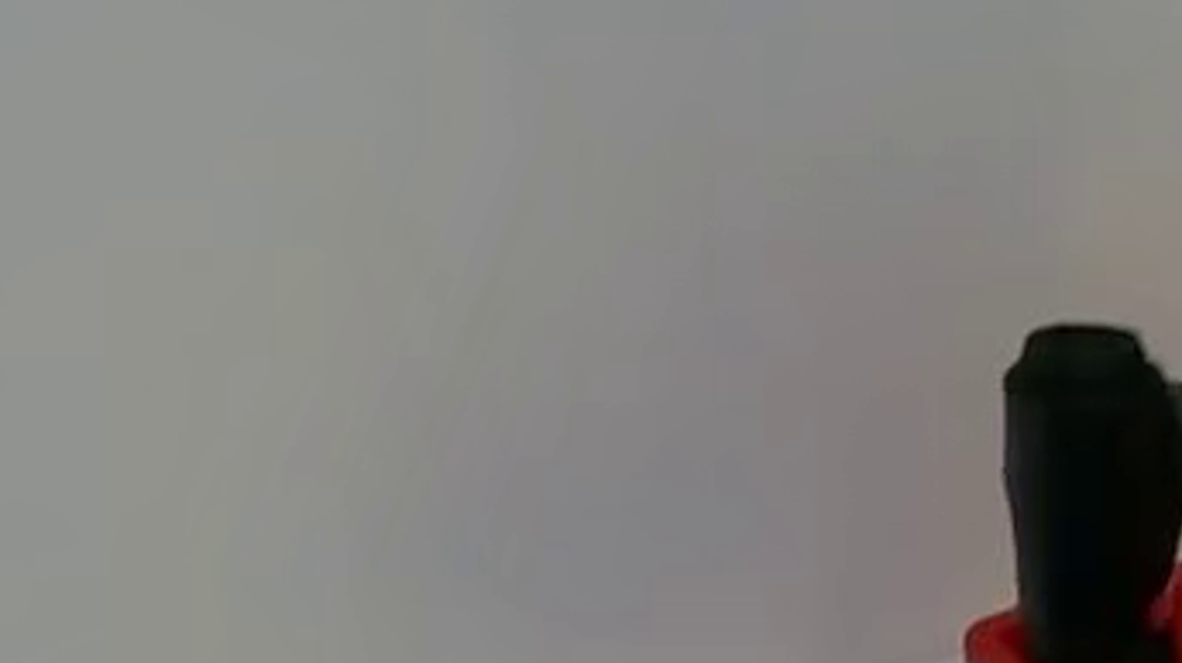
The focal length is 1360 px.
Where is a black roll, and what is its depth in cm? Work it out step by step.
Pixel: (1101, 434)
Endpoints: (1018, 566), (1173, 566)
Apparent size = 1173 - 1018 = 155 px
Real size: about 3.9 cm
Depth = focal length * real size / apparent size = 1360 * 3.9 / 155 = 34.2 cm
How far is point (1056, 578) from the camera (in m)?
0.349
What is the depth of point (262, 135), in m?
0.382
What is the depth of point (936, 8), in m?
0.419
